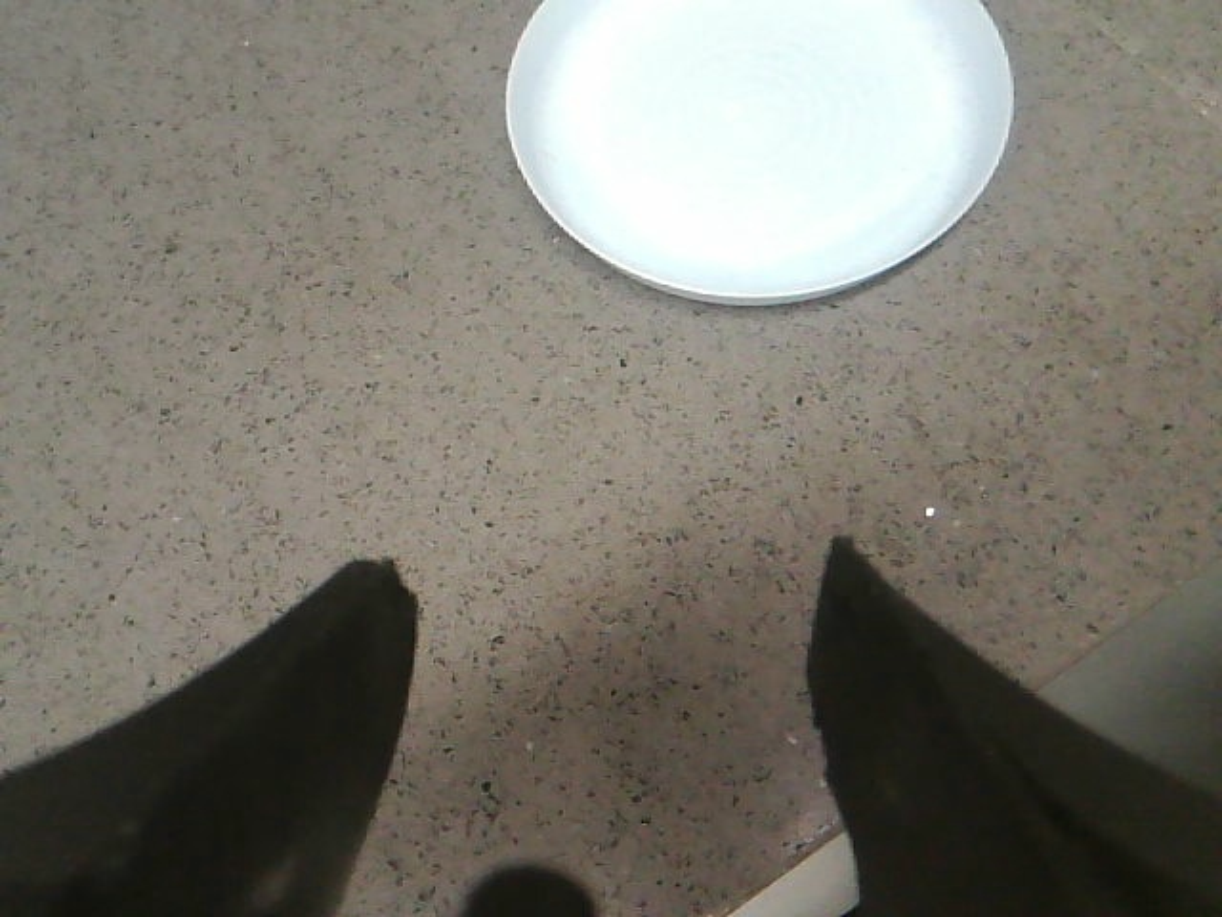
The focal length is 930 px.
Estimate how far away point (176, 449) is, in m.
0.33
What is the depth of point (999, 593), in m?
0.28
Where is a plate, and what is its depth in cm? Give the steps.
Pixel: (739, 151)
Endpoints: (514, 152), (1001, 152)
Apparent span = 1001 - 514 = 487 px
True span ≈ 17.4 cm
Distance from the camera = focal length × true span / apparent span = 930 × 17.4 / 487 = 33.2 cm
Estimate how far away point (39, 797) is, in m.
0.07
